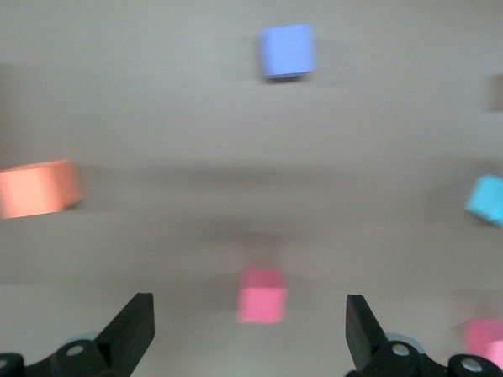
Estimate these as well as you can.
Lateral shift needed to align the end effector with the blue block @ (287, 45)?
right by 3 cm
How far is it, along the gripper's heading, from the fingertips to the blue block @ (287, 45)?
28 cm
From the hand camera, give the blue block @ (287, 45)'s vertical offset from the gripper centerline.
up by 21 cm
